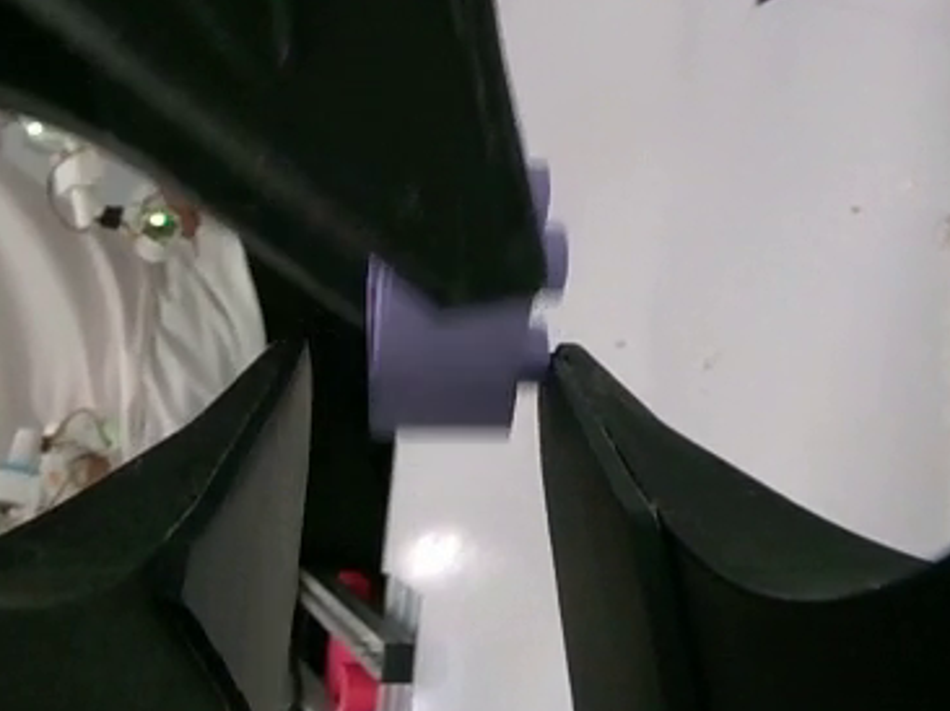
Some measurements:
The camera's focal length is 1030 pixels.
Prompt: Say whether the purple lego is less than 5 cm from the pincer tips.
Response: yes

